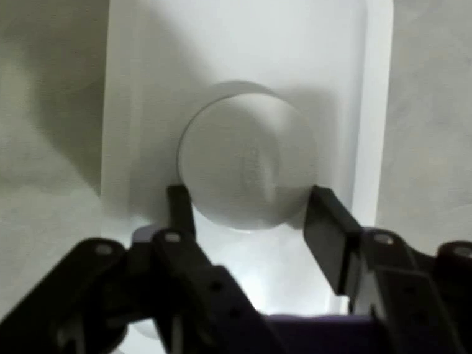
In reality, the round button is 4.8 cm wide.
